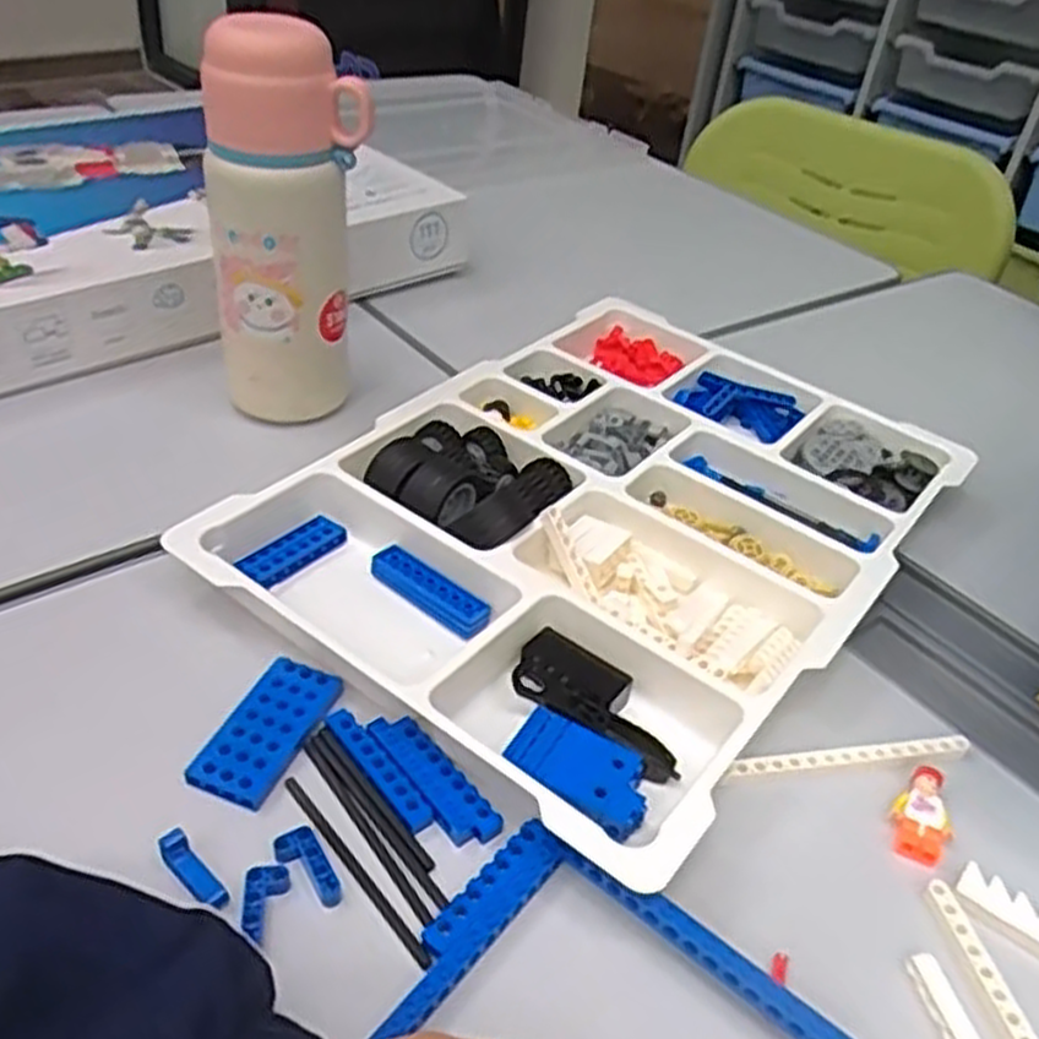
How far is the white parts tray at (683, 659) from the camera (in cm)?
50.5
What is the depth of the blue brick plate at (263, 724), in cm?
38.8
